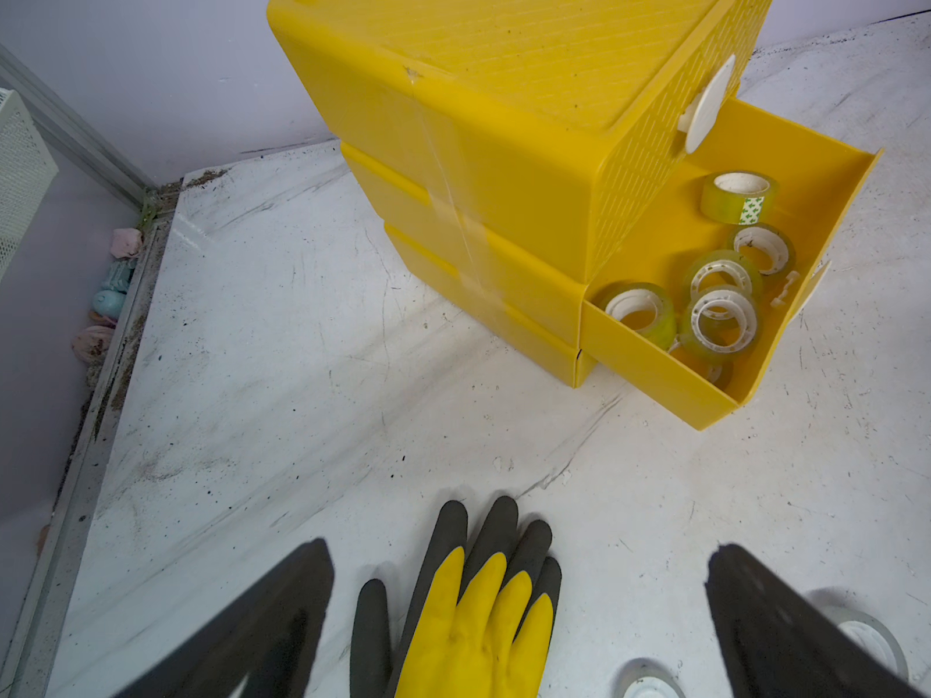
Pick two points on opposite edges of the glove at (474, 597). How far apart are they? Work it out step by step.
True span ~ 13.6 cm
Edge pixels: (359, 597), (558, 597)
Apparent span = 558 - 359 = 199 px
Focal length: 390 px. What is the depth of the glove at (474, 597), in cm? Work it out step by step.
Depth = focal length * true span / apparent span = 390 * 13.6 / 199 = 26.7 cm
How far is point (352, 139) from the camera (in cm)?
24.3
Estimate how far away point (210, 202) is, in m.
0.478
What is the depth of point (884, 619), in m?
0.254
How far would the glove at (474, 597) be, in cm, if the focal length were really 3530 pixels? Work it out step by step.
Depth = focal length * true span / apparent span = 3530 * 13.6 / 199 = 241.2 cm
